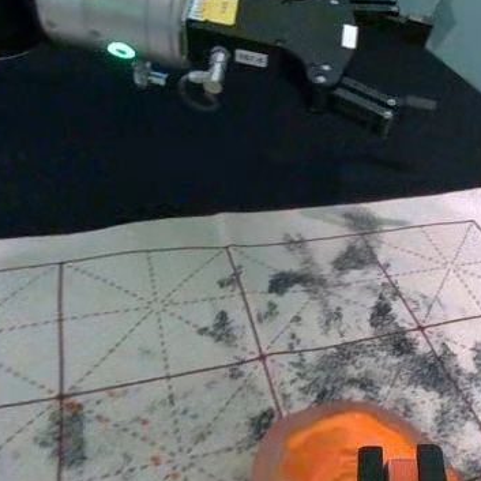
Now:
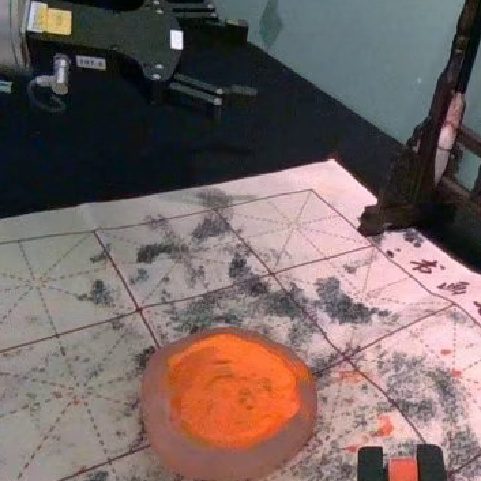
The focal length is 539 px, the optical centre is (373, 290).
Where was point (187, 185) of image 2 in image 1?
[333, 202]
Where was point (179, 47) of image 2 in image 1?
[351, 45]
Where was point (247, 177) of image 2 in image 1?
[400, 198]
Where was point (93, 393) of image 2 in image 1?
[195, 464]
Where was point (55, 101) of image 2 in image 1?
[207, 99]
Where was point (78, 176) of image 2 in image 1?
[220, 179]
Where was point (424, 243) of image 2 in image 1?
out of view
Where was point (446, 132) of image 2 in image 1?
out of view
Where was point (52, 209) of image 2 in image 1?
[188, 215]
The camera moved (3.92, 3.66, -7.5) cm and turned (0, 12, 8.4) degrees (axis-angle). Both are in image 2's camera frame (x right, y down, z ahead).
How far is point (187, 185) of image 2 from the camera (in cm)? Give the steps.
In image 1: (333, 202)
Lens distortion: small
Without the rotation = (333, 202) rotated by (0, -12, -8.4) degrees = (203, 214)
Disparity in y = 214 − 185 = 29 px
Pixels from centre = 214 − 290 = -76 px
Depth = (focal length × move down − pixels from centre × move ahead) ÷ disparity = (539 × 3.66 − (-76) × (-7.5)) ÷ 29 = (1972.74 − 570) ÷ 29 = 1402.74 ÷ 29 = 48.4 cm
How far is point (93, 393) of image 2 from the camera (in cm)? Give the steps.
In image 1: (195, 464)
Lens distortion: small
Without the rotation = (195, 464) rotated by (0, -12, -8.4) degrees = (90, 515)
Disparity in y = 515 − 393 = 122 px
Pixels from centre = 515 − 290 = 225 px
Depth = (focal length × move down − pixels from centre × move ahead) ÷ disparity = (539 × 3.66 − 225 × (-7.5)) ÷ 122 = (1972.74 − (-1687.5)) ÷ 122 = 3660.24 ÷ 122 = 30.0 cm
